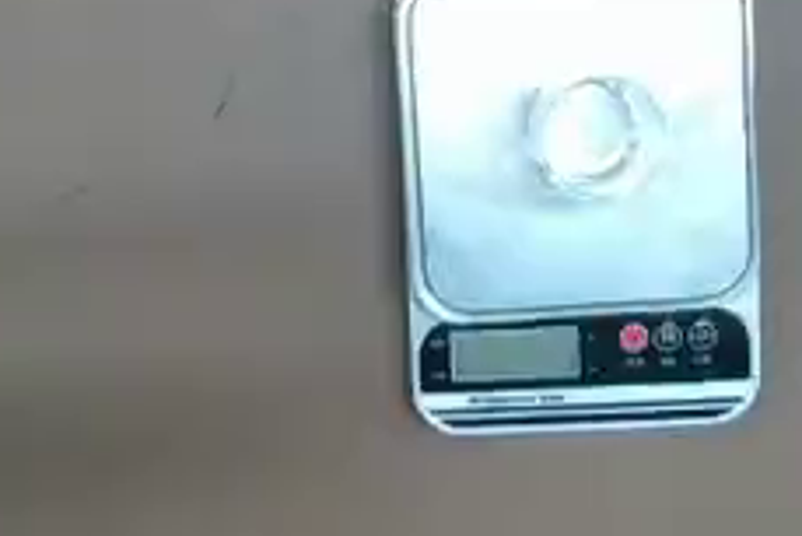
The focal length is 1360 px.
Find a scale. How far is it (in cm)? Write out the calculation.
Pixel: (572, 82)
Edge pixels: (404, 193), (750, 183)
Size in pixels = √((750 − 404)² + (193 − 183)²) = 346 px
Physical size ≈ 14.1 cm
Distance from the camera = focal length × physical size / size in pixels = 1360 × 14.1 / 346 = 55.4 cm
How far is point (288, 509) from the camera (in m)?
0.60
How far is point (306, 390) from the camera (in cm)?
59.7
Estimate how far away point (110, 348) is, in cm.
60.0
